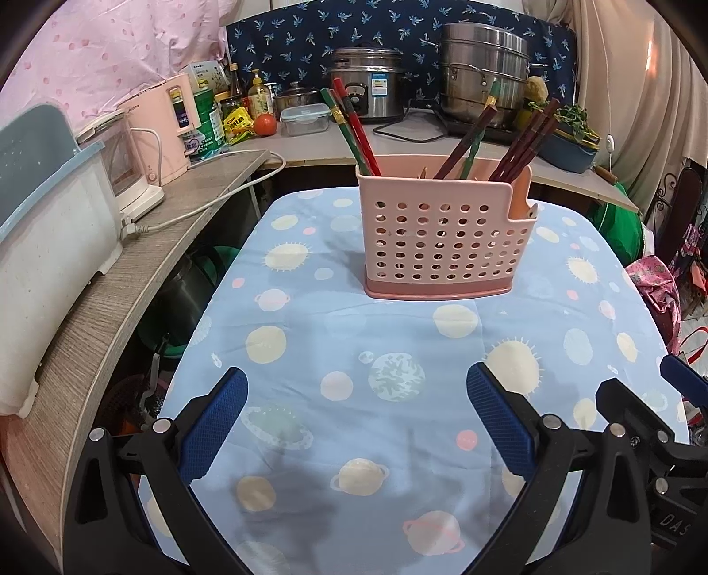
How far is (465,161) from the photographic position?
9.62 inches

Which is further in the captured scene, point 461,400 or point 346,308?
point 346,308

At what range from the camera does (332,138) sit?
64.9cm

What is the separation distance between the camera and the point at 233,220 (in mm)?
636

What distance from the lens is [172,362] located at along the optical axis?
1.530ft

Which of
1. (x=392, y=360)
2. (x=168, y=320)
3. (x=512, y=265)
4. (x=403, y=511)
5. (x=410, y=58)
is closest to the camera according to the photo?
(x=403, y=511)

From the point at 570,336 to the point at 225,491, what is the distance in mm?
394

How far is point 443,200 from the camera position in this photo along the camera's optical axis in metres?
0.216

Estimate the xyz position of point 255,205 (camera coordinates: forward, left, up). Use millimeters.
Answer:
(627, 249, 205)

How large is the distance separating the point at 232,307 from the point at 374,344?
18.1 centimetres

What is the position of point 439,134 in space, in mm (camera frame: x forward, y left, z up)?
(669, -243, 440)

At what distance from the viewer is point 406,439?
201mm

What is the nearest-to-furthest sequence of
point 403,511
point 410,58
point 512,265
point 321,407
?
point 403,511
point 321,407
point 512,265
point 410,58

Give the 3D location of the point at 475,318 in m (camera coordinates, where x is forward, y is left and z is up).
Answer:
(0.278, -0.133, -0.034)

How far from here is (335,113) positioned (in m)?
0.208

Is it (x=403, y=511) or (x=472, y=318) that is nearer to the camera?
(x=403, y=511)

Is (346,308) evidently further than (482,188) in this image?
Yes

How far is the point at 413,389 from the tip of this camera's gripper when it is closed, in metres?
0.130

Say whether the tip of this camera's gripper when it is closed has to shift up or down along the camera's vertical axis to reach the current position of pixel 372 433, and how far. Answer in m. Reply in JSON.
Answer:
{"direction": "down", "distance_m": 0.090}

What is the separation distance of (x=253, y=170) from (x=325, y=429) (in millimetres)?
489

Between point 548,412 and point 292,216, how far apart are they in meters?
0.466

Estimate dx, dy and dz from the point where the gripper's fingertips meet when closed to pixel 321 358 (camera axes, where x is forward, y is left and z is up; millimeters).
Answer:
(132, 33, -36)

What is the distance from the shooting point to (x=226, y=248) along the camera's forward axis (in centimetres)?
66.2

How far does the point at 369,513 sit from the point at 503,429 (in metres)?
0.159

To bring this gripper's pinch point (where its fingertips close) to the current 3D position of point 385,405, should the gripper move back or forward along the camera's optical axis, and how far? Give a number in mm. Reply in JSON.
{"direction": "forward", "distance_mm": 95}

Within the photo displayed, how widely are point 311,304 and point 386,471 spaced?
197 millimetres

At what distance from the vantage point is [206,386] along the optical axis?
0.789 ft
